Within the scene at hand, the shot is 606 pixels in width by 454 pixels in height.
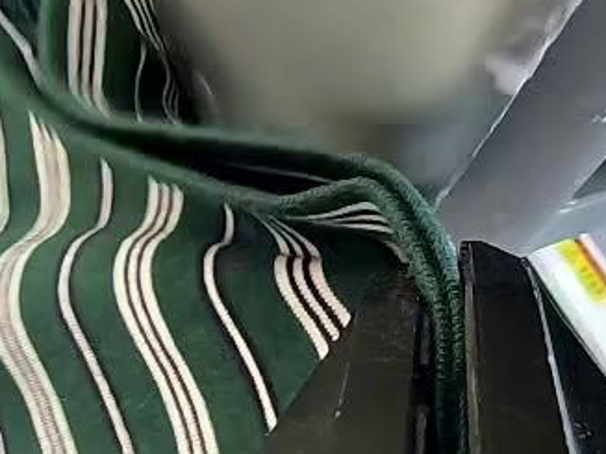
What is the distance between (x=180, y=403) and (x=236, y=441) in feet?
0.046

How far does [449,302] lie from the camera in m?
0.074

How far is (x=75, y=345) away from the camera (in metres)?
0.128

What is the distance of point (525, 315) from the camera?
6.7 centimetres

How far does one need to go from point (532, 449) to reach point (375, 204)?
47 mm

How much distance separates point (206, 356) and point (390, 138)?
0.055m

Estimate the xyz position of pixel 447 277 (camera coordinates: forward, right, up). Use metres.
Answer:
(0.077, 0.020, -0.007)

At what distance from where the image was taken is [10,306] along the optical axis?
0.141 meters

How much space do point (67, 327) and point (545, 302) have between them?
0.102 metres

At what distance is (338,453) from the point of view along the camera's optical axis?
0.059 meters

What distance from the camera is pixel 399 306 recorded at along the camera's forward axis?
0.074 meters

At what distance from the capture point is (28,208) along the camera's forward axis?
0.551 feet

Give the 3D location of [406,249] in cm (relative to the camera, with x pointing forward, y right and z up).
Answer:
(8.2, 1.5, -0.3)

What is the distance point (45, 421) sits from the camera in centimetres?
12.2

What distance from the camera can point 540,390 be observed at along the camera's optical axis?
0.058 metres

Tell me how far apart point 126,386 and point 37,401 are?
0.020m

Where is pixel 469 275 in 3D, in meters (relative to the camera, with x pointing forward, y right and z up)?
(0.075, 0.023, -0.007)
